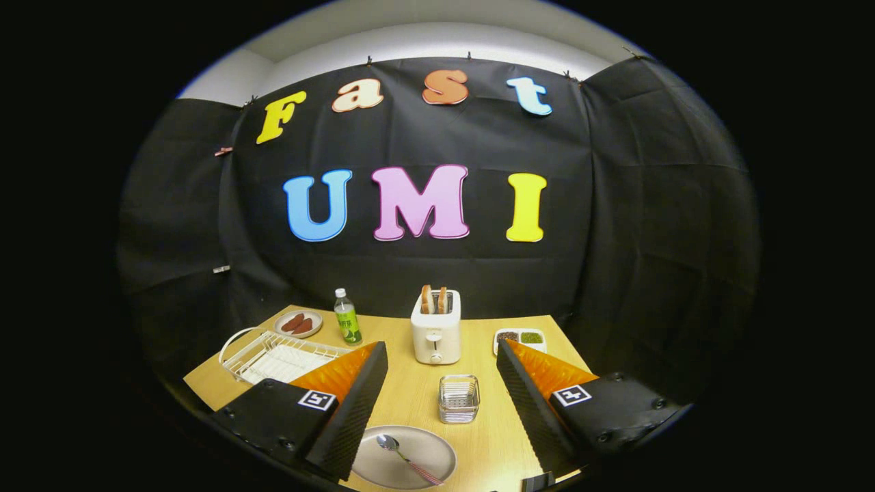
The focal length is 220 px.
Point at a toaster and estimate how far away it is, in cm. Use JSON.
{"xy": [435, 326], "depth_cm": 49.7}
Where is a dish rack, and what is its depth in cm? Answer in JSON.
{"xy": [277, 357], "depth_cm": 46.1}
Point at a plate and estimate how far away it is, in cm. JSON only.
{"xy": [290, 315], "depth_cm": 72.5}
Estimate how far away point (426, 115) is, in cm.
70.7
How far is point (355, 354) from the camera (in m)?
0.12
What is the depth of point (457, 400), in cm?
39.5
